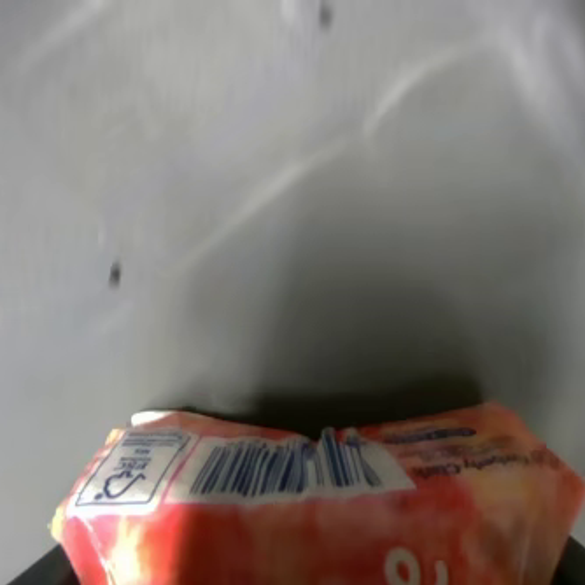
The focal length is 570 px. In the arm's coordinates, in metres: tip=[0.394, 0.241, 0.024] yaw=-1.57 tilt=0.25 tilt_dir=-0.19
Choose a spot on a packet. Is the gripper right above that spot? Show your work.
Packet: pixel (235, 526)
Spot straight below the gripper: (316, 501)
Error right in the image ≈ -0.010 m
Error up in the image ≈ 0.018 m, ignoring height (the point only appears below the landing spot because of the viewpoint)
Image right, in the arm's axes = (cos(yaw), sin(yaw)) = (cos(-1.57), sin(-1.57)) = (0.001, -1.000)
Image up, in the arm's axes = (-sin(yaw), cos(yaw)) = (1.000, 0.001)
Move = error right · image right + error up · image up = -0.010 · (0.001, -1.000) + 0.018 · (1.000, 0.001) = (0.018, 0.010) m
New position = tip + move = (0.394, 0.241) + (0.018, 0.010) = (0.412, 0.251) m
Distance to move = √(0.018² + 0.010²) = 0.021 m
Lined up (within 0.02 m)? 0.021 ≥ 0.02, so no
